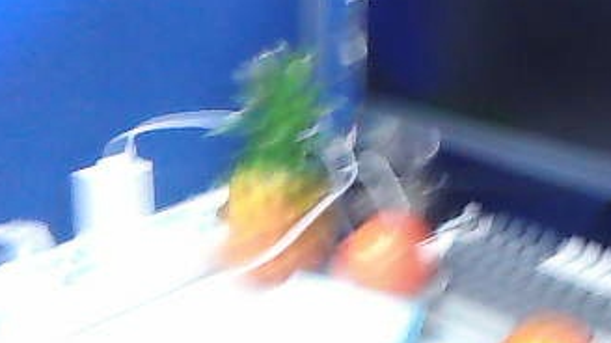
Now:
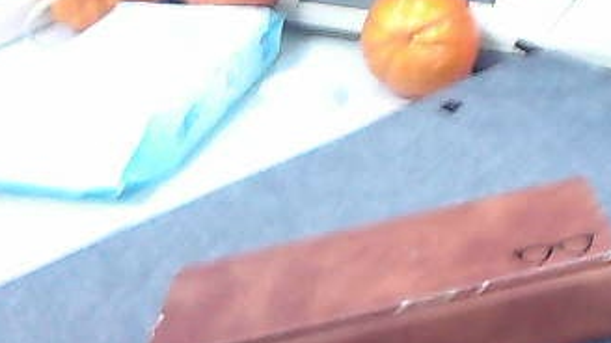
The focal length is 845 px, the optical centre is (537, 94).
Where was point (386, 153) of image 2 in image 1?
out of view
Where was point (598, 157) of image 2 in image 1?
out of view
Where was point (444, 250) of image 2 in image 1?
out of view
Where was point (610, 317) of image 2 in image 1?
out of view
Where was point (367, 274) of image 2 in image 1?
out of view
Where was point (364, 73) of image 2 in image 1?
out of view
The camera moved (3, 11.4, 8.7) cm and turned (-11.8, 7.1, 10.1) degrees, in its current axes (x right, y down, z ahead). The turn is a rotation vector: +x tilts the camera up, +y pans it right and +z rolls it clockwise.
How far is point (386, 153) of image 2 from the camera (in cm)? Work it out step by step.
In image 1: out of view, so can't triangulate
Estimated depth ≈ 44.5 cm
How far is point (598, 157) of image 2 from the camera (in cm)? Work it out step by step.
In image 1: out of view, so can't triangulate
Estimated depth ≈ 41.8 cm
